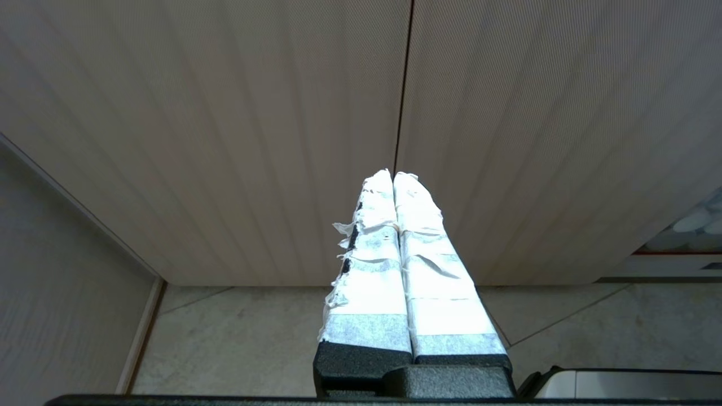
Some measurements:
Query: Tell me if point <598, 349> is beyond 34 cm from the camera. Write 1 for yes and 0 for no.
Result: 1
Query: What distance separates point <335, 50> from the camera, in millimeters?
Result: Roughly 305 mm.
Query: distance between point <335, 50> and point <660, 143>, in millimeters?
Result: Roughly 364 mm.
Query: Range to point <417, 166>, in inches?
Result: Roughly 16.9 in.
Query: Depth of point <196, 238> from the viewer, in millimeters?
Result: Roughly 577 mm.
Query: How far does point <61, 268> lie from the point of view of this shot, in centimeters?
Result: Roughly 52.3 cm.
